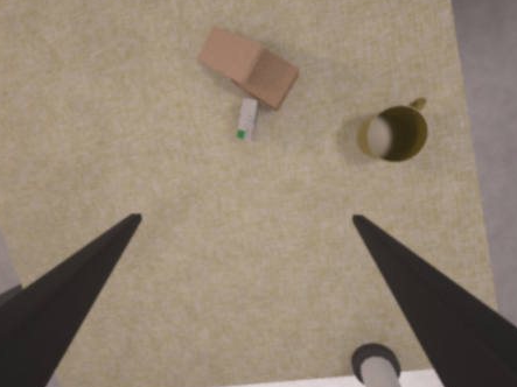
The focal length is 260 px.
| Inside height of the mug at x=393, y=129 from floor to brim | 78 mm |
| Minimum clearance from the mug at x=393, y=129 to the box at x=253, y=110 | 178 mm |
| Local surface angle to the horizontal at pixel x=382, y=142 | 0° |
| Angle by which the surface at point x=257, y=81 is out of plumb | 90° |
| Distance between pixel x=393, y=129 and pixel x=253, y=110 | 246 mm |
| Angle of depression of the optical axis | 77° |
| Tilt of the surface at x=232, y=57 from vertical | 61° |
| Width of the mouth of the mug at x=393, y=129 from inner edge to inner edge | 81 mm |
